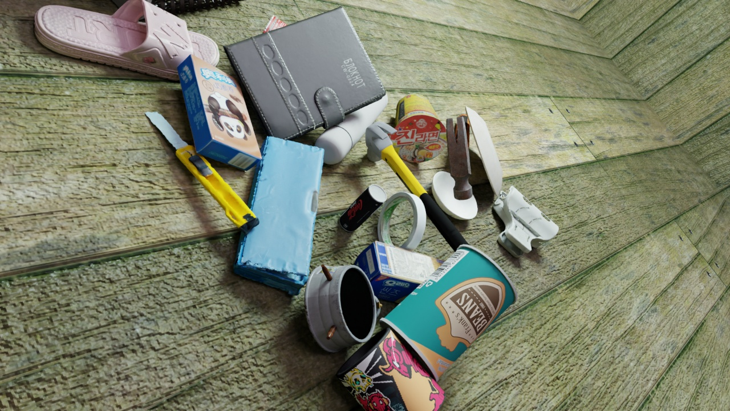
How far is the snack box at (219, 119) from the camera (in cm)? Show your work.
Opposite edges: (197, 57), (230, 165)
Real size parallel to the image plane ≈ 15.3 cm
Size in the image = √((230 − 197)² + (165 − 57)²) = 113 px
Focal length ≈ 520 px
Distance = focal length × real size / size in the image = 520 × 15.3 / 113 = 70.4 cm
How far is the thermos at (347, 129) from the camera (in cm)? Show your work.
Opposite edges: (323, 160), (387, 96)
Real size parallel to the image plane ≈ 15.2 cm
Size in the image = √((387 − 323)² + (160 − 96)²) = 91 px
Distance = focal length × real size / size in the image = 520 × 15.2 / 91 = 86.9 cm
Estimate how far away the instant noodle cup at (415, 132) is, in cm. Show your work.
Opposite edges: (417, 94), (417, 163)
Real size parallel to the image plane ≈ 12.8 cm
Size in the image = 163 − 94 = 69 px
Distance = focal length × real size / size in the image = 520 × 12.8 / 69 = 96.5 cm
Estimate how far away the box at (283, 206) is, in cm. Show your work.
Opposite edges: (299, 142), (266, 285)
Real size parallel to the image plane ≈ 19.2 cm
Size in the image = √((299 − 266)² + (285 − 142)²) = 147 px
Distance = focal length × real size / size in the image = 520 × 19.2 / 147 = 67.9 cm
